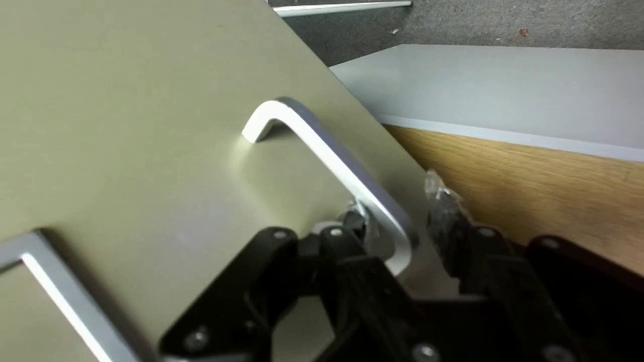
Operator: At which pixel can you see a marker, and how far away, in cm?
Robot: can't see any marker
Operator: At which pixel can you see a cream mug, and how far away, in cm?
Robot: not in this picture
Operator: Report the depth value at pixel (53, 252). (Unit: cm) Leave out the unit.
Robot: 13.1
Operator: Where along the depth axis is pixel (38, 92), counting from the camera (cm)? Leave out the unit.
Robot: 15.8
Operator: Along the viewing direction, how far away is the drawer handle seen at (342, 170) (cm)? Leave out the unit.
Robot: 16.6
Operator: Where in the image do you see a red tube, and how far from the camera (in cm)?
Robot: no red tube in view
